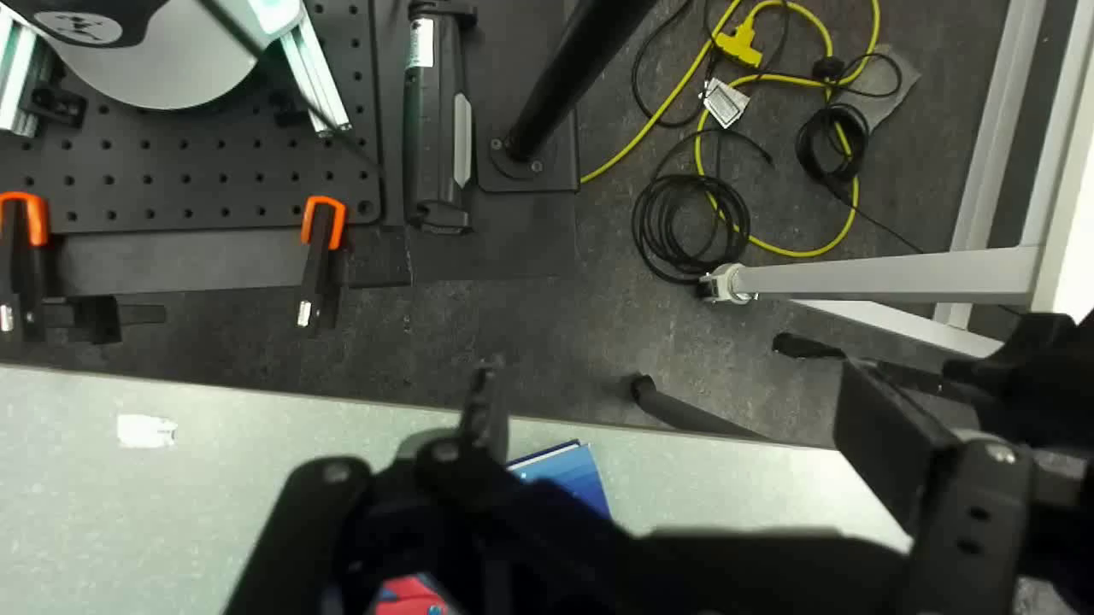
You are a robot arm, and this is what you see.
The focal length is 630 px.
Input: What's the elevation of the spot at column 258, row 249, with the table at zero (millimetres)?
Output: 0 millimetres.
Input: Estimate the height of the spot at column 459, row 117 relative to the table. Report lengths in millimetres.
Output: 21 millimetres.
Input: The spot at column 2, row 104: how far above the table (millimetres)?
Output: 34 millimetres.
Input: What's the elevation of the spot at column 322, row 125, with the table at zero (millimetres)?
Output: 18 millimetres.
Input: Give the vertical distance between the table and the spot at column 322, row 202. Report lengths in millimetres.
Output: 21 millimetres.
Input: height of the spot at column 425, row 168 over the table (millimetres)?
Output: 33 millimetres.
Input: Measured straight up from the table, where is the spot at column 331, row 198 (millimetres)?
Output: 21 millimetres.
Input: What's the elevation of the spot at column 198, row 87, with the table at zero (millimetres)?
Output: 31 millimetres.
